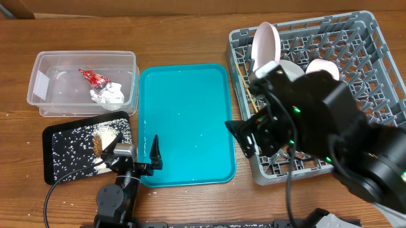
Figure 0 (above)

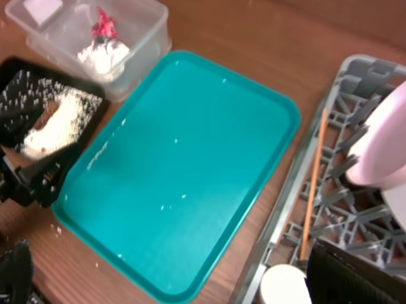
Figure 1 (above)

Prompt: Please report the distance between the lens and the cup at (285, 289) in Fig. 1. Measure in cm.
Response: Approx. 34.7 cm.

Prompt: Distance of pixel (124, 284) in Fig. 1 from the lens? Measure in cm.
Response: Approx. 45.2 cm.

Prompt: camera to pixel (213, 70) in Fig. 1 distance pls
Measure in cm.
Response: Approx. 59.4 cm.

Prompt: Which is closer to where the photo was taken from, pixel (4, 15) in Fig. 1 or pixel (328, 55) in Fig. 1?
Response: Pixel (328, 55) in Fig. 1.

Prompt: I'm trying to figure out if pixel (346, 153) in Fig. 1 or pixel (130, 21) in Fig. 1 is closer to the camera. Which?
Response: Pixel (346, 153) in Fig. 1.

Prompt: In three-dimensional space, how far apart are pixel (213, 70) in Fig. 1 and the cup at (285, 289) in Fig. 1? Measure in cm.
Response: Approx. 41.4 cm.

